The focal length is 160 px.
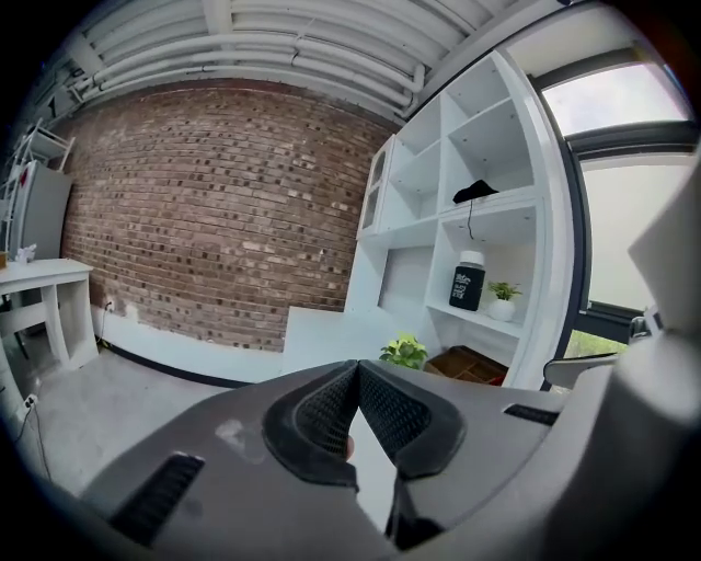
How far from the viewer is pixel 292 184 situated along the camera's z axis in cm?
100.1

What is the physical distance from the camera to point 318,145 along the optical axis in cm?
100.8

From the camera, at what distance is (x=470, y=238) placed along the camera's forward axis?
450 millimetres

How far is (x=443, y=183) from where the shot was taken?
43.1 cm

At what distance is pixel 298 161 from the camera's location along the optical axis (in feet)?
3.232

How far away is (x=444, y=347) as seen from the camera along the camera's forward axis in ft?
1.587

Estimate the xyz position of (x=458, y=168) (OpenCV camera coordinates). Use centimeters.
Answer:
(34.7, -37.3, 43.2)

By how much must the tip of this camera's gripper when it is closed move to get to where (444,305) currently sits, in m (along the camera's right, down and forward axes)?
(0.235, 0.013, 0.301)

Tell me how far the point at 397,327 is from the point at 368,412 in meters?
0.901

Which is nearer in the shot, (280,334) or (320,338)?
(320,338)

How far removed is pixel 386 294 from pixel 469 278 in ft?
2.704

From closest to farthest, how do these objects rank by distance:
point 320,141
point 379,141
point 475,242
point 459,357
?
point 459,357, point 475,242, point 320,141, point 379,141

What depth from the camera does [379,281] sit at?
1151 mm

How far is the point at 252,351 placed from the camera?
40.63 inches

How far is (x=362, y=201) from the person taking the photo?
46.42 inches

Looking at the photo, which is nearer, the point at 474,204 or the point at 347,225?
the point at 474,204

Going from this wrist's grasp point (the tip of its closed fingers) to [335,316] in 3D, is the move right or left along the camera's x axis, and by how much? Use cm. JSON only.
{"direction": "left", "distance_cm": 11.7}

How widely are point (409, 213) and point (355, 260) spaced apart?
0.439m

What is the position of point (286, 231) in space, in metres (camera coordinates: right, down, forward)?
(-0.447, -0.327, 1.034)

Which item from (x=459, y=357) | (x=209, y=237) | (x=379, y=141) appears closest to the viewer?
(x=459, y=357)

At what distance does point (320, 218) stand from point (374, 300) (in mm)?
688

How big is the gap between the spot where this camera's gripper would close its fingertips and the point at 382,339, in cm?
67.9

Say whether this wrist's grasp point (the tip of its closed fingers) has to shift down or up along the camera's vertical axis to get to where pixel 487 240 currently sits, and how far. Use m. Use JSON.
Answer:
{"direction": "up", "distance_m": 0.179}

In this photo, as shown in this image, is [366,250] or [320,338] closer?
[320,338]

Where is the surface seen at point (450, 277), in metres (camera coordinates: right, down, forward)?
(0.283, -0.008, 0.442)

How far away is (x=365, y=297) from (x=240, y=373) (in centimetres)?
109.5

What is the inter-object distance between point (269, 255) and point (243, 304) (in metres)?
0.375
